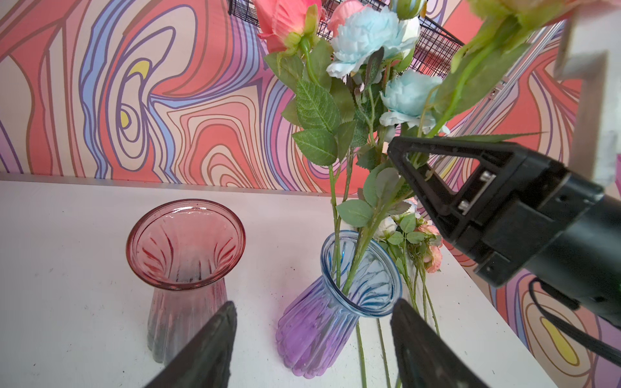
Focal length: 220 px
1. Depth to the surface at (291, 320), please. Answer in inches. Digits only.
12.6
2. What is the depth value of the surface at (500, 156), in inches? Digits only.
5.0
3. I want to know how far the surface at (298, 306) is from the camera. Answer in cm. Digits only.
31.8
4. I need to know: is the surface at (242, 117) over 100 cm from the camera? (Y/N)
N.
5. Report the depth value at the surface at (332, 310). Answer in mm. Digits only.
259
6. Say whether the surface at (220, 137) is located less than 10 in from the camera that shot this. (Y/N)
N.
